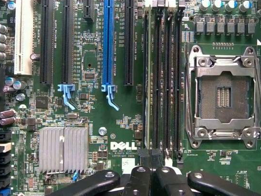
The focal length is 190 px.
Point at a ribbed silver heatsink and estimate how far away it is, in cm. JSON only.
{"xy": [63, 148], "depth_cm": 18.1}
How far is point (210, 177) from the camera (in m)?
0.089
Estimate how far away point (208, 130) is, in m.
0.187
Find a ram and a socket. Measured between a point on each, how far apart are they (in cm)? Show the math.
Ram: pixel (147, 85), depth ≈ 17.8 cm
Socket: pixel (224, 95), depth ≈ 19.1 cm
Gap across the image ≈ 8.0 cm
Depth gap = 19.1 - 17.8 = 1.3 cm
Total distance = √(gap across the image² + depth gap²) = √(8.0² + 1.3²) = 8.1 cm
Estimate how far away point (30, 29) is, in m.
0.186
